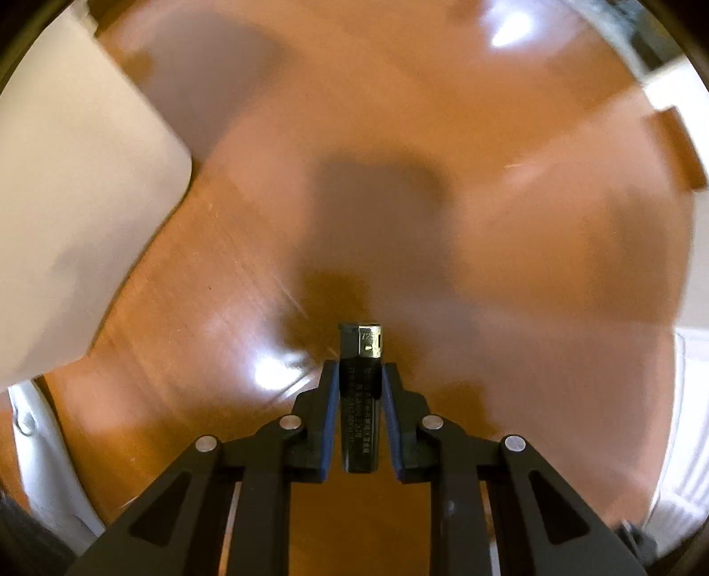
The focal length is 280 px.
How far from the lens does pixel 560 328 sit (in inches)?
7.05

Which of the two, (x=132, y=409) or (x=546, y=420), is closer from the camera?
(x=132, y=409)

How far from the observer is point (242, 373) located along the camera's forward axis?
0.513 feet

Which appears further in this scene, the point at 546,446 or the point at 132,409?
the point at 546,446

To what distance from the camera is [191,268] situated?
15.5 cm

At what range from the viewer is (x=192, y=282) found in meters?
0.15

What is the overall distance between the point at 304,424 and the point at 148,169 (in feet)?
0.49

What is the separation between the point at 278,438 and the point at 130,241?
15.9 cm

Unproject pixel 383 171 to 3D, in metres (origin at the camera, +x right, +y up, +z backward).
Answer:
(0.018, 0.075, -0.167)

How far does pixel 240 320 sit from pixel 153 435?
0.13 meters

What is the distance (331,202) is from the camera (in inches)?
6.44

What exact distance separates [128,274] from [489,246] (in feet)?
0.84

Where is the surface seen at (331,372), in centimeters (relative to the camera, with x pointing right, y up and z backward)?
(-0.9, -3.4, -10.6)

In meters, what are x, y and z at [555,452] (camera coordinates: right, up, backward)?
(0.200, -0.160, -0.180)

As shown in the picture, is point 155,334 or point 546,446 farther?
point 546,446

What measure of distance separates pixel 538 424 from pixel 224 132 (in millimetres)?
339

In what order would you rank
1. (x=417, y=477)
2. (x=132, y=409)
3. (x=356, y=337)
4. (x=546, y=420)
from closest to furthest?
(x=417, y=477) < (x=356, y=337) < (x=132, y=409) < (x=546, y=420)

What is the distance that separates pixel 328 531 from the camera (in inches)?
6.21

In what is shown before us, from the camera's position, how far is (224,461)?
60mm

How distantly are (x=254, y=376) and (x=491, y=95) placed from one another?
292 mm

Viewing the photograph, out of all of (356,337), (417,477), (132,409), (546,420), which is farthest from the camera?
(546,420)

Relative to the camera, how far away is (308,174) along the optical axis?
0.16 meters

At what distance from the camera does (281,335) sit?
0.523 feet
